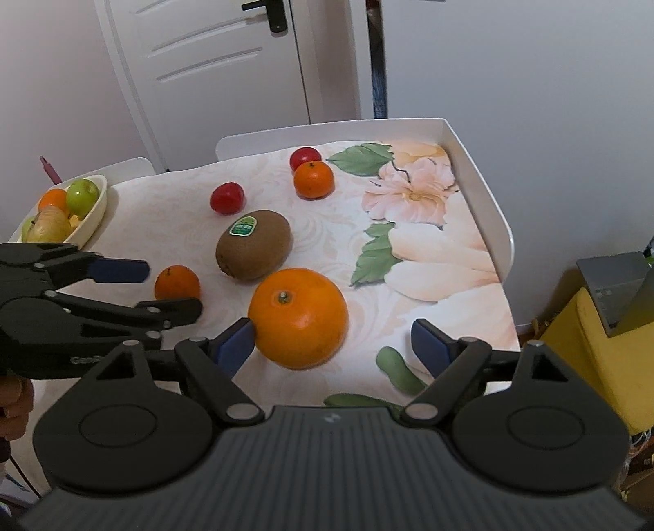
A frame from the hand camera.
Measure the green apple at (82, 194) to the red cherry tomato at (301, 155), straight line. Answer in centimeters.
30.5 centimeters
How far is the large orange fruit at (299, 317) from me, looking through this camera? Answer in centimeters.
15.2 centimeters
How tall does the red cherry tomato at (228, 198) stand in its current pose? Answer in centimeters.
2.2 centimeters
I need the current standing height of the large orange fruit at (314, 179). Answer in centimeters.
2.7 centimeters
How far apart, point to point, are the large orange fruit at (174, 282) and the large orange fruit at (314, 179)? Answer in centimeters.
15.0 centimeters
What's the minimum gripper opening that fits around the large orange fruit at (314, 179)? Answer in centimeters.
3.8 centimeters
